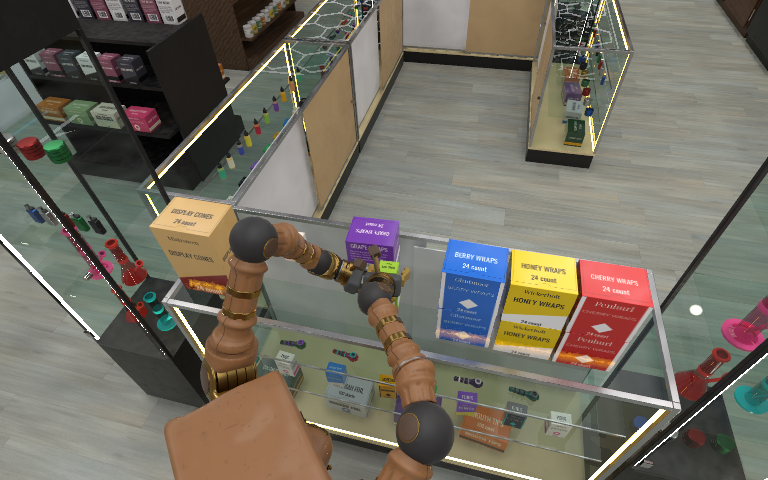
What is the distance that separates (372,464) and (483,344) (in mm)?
1087

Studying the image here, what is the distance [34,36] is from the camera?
43.83 inches

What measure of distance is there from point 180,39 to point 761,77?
17.512ft

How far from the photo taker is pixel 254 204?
2193mm

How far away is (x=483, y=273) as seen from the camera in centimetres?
111.5

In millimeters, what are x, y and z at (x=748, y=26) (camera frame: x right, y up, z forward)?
(4077, 2388, 4929)

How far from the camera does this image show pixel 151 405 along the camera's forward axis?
227.5cm

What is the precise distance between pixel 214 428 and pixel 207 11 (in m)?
4.785

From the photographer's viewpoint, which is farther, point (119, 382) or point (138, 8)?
point (138, 8)

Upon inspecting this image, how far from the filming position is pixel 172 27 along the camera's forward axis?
9.995 ft

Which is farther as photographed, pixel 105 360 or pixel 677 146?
pixel 677 146

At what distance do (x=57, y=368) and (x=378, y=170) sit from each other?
2.449 m

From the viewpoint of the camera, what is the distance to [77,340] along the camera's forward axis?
2.560 m

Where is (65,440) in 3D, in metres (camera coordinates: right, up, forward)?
(-1.567, -0.986, 2.167)

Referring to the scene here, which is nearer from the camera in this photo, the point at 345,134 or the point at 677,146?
the point at 345,134

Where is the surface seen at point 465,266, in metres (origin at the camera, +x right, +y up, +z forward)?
(0.209, -0.068, 1.133)

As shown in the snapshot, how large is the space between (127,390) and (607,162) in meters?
3.658

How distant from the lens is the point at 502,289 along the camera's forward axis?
1112 millimetres

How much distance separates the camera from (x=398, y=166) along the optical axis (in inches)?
141.43

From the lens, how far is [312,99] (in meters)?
2.596

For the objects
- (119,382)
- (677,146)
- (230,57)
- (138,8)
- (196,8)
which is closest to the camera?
(119,382)

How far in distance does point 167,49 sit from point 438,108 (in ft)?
7.640

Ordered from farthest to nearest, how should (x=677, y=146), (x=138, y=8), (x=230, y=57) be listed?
(x=230, y=57) → (x=677, y=146) → (x=138, y=8)
